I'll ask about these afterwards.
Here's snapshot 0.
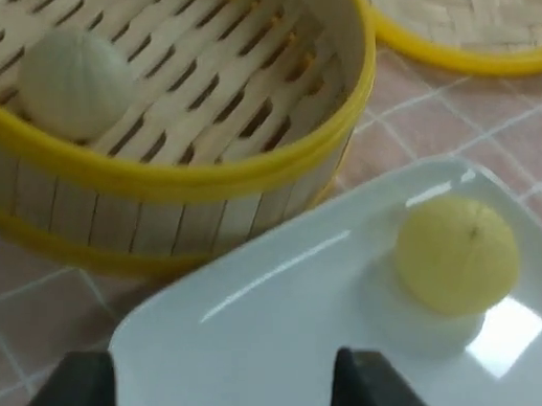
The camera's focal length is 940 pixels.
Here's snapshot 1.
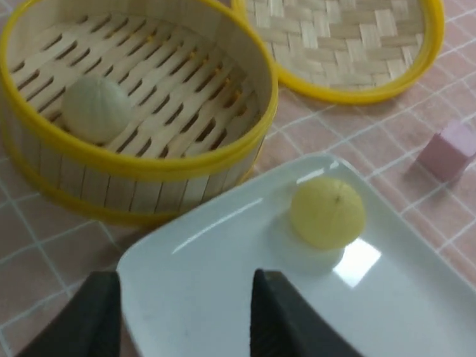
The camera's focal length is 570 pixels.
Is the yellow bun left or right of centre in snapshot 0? right
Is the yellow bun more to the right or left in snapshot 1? right
